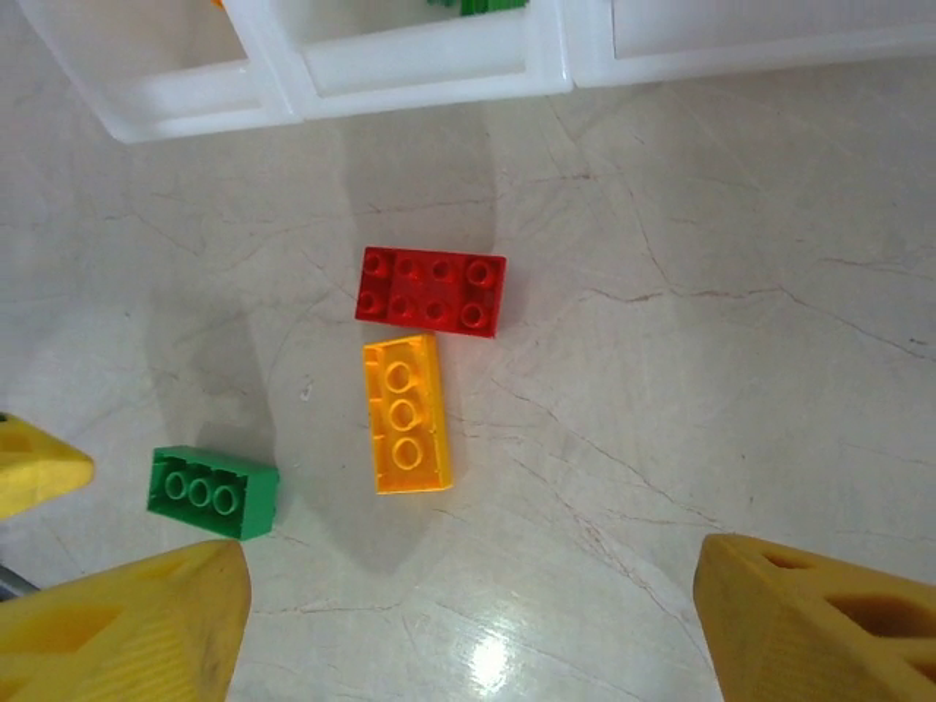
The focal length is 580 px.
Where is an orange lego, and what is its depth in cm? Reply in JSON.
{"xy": [401, 366], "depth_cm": 24.6}
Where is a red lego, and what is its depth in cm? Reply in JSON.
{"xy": [436, 291], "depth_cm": 22.9}
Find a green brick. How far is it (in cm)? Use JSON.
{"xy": [220, 493], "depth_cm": 26.7}
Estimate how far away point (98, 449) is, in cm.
33.4
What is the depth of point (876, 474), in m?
0.184
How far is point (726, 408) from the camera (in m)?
0.203
